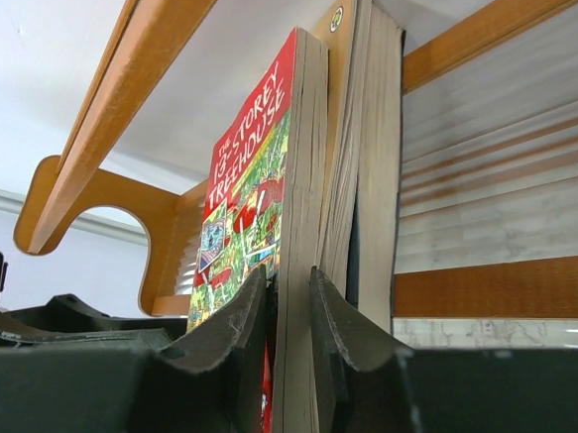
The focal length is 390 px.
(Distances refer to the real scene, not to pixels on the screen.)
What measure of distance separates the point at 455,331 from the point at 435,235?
17.0cm

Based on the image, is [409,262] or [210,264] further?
[210,264]

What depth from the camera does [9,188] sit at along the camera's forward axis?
2.157 ft

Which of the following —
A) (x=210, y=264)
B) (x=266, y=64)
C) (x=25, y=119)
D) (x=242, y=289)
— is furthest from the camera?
(x=25, y=119)

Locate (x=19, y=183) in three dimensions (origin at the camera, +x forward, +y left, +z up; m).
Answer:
(0.619, 0.430, 0.052)

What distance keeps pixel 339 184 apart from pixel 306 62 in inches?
2.37

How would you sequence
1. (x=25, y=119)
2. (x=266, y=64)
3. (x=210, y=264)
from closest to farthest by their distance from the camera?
(x=210, y=264) → (x=266, y=64) → (x=25, y=119)

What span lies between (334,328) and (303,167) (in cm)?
9.0

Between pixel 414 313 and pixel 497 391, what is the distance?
143 millimetres

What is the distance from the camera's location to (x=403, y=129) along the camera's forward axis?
0.21m

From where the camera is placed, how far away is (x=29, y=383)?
33 mm

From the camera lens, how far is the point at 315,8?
0.23 metres

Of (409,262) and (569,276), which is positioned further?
(409,262)

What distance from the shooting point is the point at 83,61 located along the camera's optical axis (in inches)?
11.78

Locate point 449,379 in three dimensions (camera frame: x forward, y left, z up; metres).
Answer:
(0.033, -0.014, -0.014)

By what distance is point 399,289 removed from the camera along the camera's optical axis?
6.93 inches

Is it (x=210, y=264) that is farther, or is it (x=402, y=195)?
(x=210, y=264)

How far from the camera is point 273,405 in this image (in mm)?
129

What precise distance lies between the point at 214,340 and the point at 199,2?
0.07 m

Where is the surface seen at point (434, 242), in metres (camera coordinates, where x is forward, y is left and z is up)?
(0.177, -0.067, -0.012)

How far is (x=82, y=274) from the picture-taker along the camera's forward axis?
741 millimetres

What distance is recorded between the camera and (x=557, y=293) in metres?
0.12

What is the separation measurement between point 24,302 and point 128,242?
20.7 centimetres
